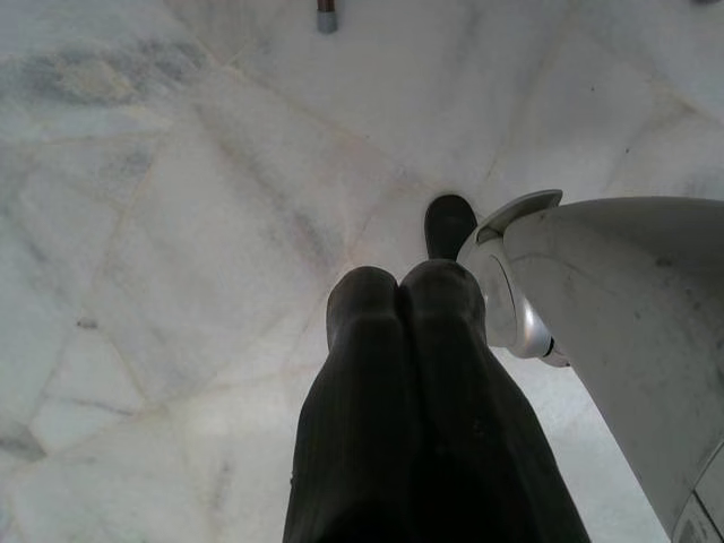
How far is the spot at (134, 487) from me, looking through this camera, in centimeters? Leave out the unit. 68.8
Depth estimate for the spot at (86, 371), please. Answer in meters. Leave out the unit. 0.668
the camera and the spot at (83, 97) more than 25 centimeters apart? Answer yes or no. yes
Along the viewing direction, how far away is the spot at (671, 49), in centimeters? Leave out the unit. 55.0
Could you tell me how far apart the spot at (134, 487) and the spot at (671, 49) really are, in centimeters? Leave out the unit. 93.7
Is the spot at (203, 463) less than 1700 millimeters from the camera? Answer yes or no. yes
